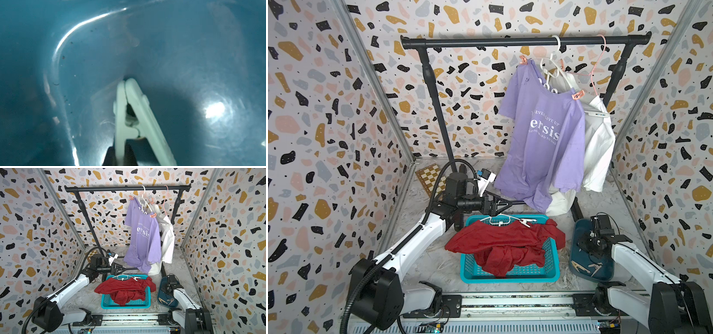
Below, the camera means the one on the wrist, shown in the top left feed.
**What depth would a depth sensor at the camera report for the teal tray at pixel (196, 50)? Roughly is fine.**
8 centimeters

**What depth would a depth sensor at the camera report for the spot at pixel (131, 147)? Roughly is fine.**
10 centimeters

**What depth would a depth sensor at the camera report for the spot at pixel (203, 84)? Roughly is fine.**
8 centimeters

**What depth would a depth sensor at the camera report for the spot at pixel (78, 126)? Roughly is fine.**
10 centimeters

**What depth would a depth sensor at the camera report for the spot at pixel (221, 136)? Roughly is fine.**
9 centimeters

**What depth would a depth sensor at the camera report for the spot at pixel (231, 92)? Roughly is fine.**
8 centimeters

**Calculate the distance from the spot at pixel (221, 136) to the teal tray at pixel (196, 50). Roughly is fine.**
5 centimeters

